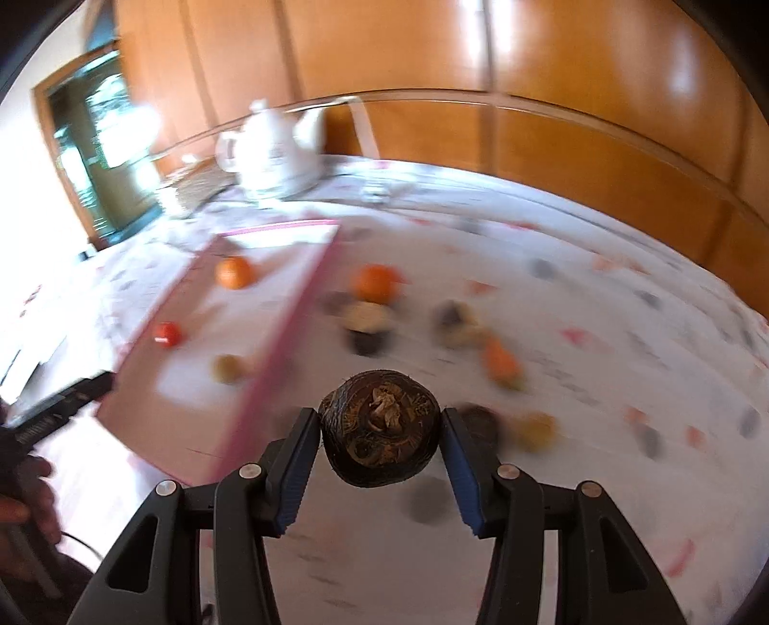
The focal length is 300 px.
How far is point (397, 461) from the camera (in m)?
0.10
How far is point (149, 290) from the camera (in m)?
0.36
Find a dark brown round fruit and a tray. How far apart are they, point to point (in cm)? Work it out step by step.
Dark brown round fruit: at (379, 435), depth ≈ 10.0 cm
Tray: at (284, 346), depth ≈ 22.6 cm
Gap across the image ≈ 7.9 cm
Depth gap = 22.6 − 10.0 = 12.6 cm
Straight-line distance = √(gap across the image² + depth gap²) = √(7.9² + 12.6²) = 14.9 cm
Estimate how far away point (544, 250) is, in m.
0.28
